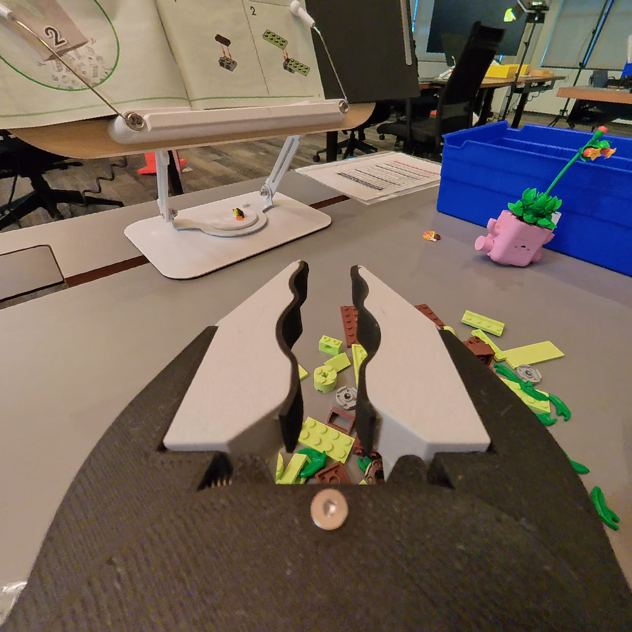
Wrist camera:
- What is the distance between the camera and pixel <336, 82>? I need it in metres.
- Roughly 0.305m.
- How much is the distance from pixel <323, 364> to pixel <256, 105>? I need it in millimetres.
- I get 231mm.
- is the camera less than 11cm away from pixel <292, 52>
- No
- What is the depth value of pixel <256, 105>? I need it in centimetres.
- 26.4cm or so.
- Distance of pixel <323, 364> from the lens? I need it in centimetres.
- I'd say 23.4cm.
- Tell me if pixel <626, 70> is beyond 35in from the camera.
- Yes
